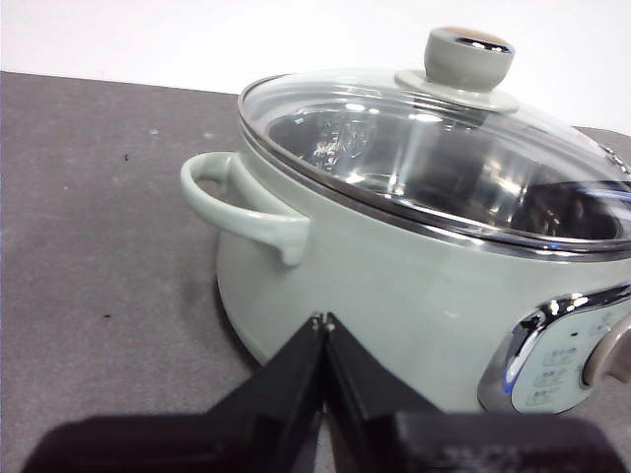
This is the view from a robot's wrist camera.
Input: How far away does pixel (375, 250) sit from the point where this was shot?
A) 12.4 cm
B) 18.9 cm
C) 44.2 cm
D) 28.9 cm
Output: B
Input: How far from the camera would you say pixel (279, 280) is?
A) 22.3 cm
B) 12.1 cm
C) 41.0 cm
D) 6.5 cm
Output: A
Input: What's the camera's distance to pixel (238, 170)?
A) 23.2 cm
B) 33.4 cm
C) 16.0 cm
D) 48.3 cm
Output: A
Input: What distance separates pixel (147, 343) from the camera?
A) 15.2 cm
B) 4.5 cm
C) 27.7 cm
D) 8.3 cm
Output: C
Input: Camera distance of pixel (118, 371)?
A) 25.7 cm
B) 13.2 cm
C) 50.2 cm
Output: A
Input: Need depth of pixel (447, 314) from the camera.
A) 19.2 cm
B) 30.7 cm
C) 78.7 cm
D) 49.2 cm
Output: A
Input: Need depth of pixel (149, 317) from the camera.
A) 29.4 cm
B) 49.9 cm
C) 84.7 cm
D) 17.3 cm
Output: A
